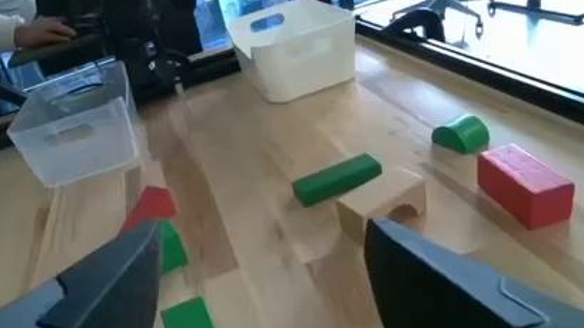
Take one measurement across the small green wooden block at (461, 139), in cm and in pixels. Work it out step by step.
True span ≈ 3.2 cm
Edge pixels: (452, 120), (468, 152)
Apparent span = √((468 − 452)² + (152 − 120)²) = 36 px
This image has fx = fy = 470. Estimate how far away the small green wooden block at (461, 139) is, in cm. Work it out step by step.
Distance from the camera = focal length × true span / apparent span = 470 × 3.2 / 36 = 41.8 cm
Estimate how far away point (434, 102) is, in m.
0.504
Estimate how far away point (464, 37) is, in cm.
289.1
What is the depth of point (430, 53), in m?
0.597
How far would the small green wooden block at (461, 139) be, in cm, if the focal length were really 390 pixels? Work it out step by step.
Distance from the camera = focal length × true span / apparent span = 390 × 3.2 / 36 = 34.7 cm
